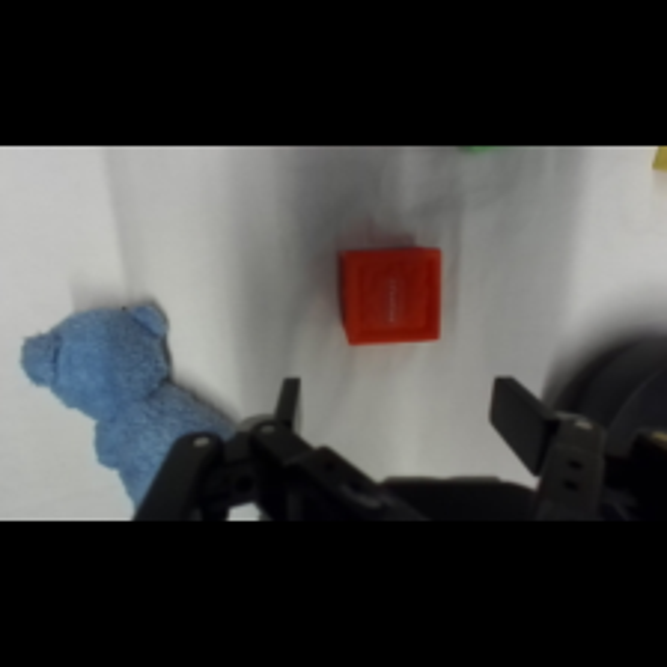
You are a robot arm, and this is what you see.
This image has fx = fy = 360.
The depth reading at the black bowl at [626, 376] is 22.9 centimetres.
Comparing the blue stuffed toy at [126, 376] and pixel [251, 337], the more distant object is pixel [251, 337].
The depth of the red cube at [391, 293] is 20.8 centimetres.
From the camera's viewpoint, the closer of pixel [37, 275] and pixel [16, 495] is pixel [37, 275].
